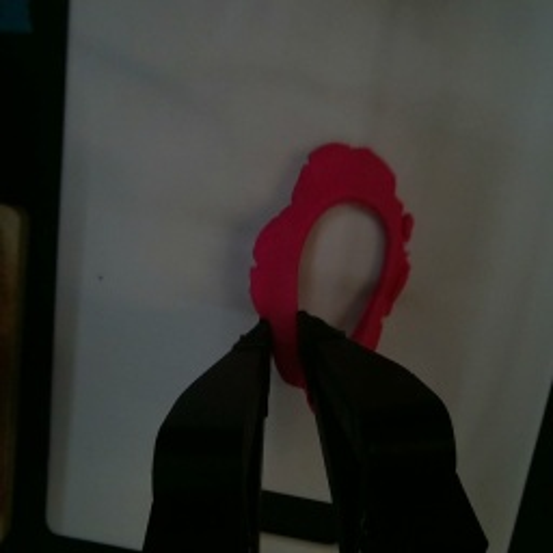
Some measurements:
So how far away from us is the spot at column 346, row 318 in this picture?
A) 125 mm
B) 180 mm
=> B) 180 mm
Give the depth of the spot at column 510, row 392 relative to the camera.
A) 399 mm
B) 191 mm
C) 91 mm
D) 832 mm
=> B) 191 mm
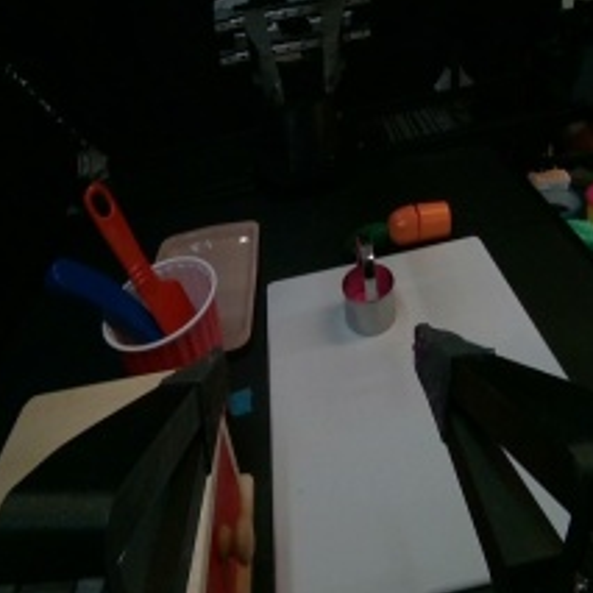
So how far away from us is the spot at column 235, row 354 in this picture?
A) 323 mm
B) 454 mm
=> B) 454 mm
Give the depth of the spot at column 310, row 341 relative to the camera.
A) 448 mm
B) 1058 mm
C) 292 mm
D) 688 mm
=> A) 448 mm
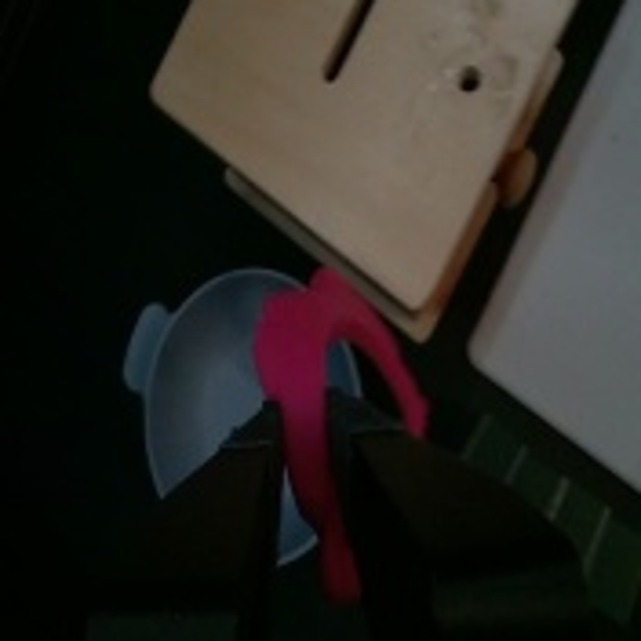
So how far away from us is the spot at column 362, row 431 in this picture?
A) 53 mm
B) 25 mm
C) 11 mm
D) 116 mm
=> D) 116 mm
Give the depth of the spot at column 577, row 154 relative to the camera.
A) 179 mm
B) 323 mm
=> B) 323 mm
